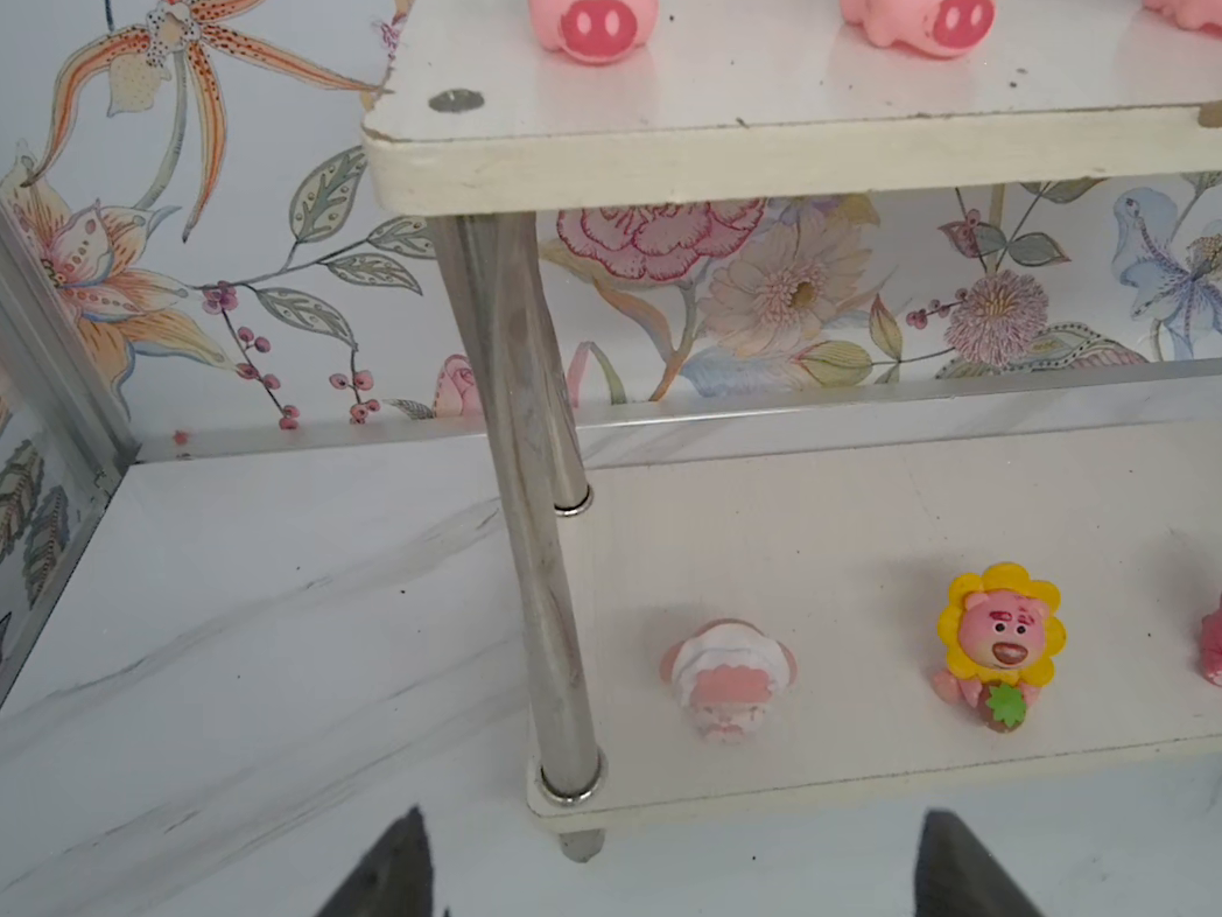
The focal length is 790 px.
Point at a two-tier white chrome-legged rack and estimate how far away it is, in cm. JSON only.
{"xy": [753, 104], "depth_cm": 16.8}
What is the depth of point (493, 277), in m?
0.186
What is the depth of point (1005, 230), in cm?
62.7
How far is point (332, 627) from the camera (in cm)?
48.5
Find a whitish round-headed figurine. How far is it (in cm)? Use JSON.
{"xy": [730, 669], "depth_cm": 33.2}
